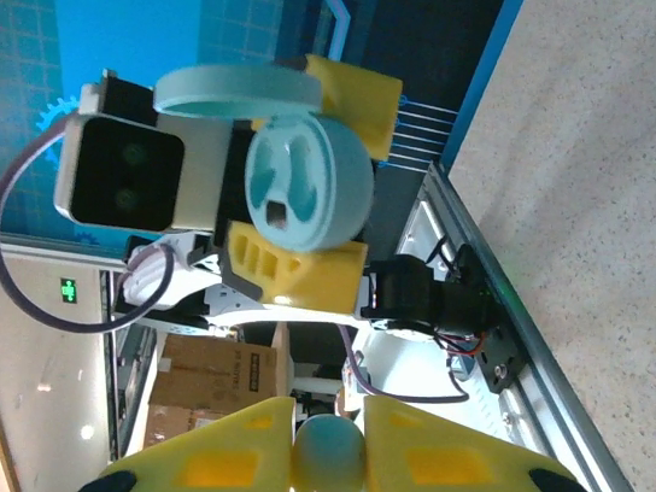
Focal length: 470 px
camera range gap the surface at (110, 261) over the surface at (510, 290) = 13 in.
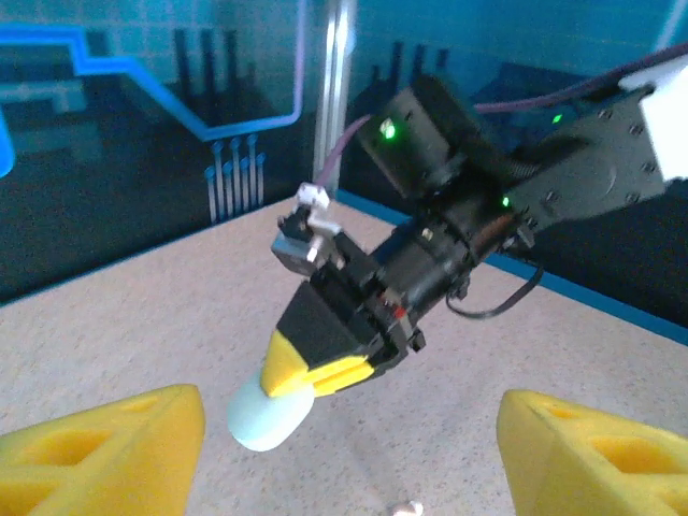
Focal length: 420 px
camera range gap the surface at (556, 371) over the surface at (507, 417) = 16 in.
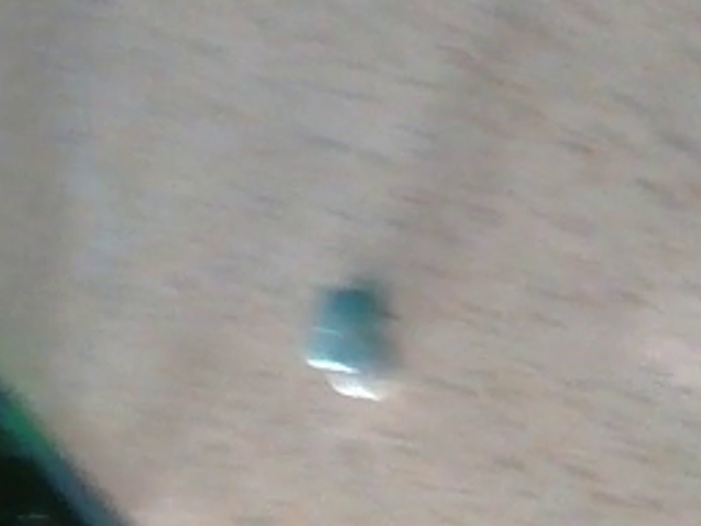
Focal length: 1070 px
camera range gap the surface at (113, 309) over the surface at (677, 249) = 7 in.
